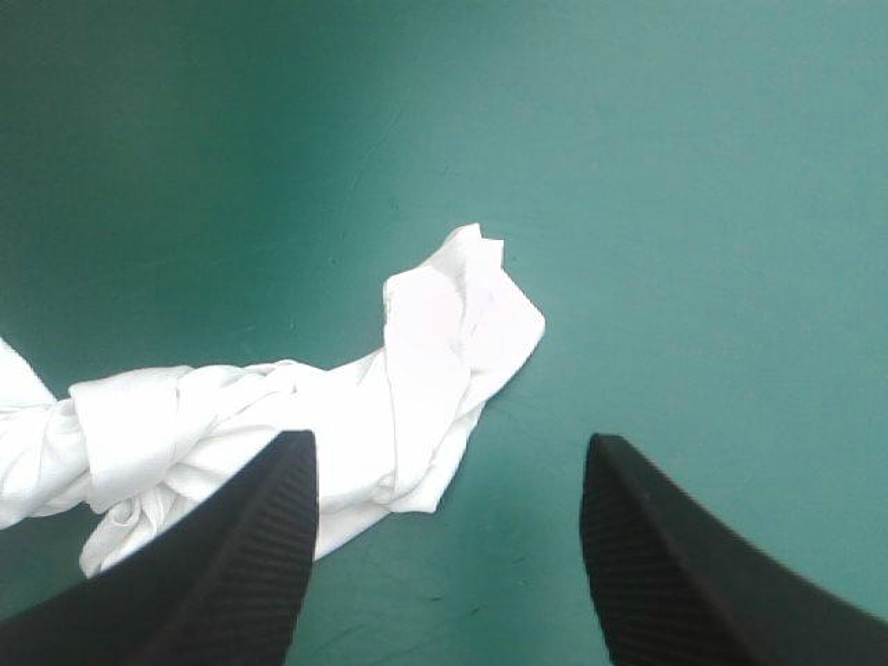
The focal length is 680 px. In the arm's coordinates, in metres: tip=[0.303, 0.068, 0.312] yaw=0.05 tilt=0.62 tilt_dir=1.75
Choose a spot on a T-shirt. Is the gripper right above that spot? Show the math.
T-shirt: at (418, 375)
Going straight down, the gripper lands at: (484, 481)
Error right in the picture ~ -0.033 m
Error up in the picture ~ 0.050 m
Picture right, in the arm's axes = (cos(yaw), sin(yaw)) = (cos(0.05), sin(0.05)) = (0.999, 0.050)
Picture up, in the arm's axes = (-sin(yaw), cos(yaw)) = (-0.050, 0.999)
Move = error right * picture right + error up * picture up = -0.033 * (0.999, 0.050) + 0.050 * (-0.050, 0.999) = (-0.035, 0.048) m
New position = tip + move = (0.303, 0.068) + (-0.035, 0.048) = (0.268, 0.116) m
Distance to move = sqrt((-0.035)**2 + 0.048**2) = 0.059 m
Lined up (within 0.02 m)? 0.059 >= 0.02, so no
